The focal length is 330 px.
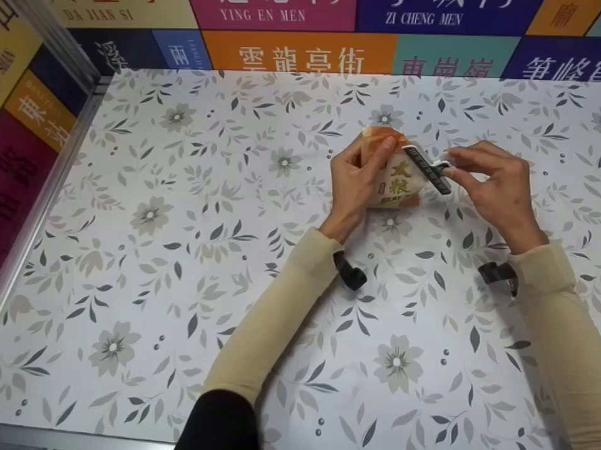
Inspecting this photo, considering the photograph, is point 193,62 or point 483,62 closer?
point 483,62

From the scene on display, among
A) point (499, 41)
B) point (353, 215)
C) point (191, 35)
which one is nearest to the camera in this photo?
point (353, 215)

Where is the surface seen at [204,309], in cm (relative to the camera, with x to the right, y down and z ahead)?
(-14.8, 13.1, 51.6)

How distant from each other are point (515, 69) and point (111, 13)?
0.80 meters

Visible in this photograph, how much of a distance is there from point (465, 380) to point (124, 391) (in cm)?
48.0

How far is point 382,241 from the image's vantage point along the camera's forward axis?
538mm

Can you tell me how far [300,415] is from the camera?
1.454ft

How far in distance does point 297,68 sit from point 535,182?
511mm

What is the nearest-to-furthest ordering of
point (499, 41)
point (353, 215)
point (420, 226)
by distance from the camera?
point (353, 215), point (420, 226), point (499, 41)

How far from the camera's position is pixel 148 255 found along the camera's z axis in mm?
562

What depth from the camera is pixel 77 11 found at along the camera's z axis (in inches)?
25.83

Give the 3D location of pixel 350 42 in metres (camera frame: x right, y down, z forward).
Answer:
(0.099, -0.356, 0.647)

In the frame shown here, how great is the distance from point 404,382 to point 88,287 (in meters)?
0.51

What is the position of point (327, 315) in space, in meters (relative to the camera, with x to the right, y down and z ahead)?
(0.042, 0.137, 0.495)

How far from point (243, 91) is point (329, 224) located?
16.09 inches

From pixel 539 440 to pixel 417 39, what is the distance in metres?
0.67

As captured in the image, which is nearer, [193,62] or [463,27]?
[463,27]

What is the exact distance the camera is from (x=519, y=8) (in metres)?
0.55

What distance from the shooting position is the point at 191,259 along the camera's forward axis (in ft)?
1.82

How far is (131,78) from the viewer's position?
747mm

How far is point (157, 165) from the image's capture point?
0.64 m

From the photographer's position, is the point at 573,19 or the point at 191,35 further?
the point at 191,35

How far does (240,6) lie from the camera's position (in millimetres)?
615
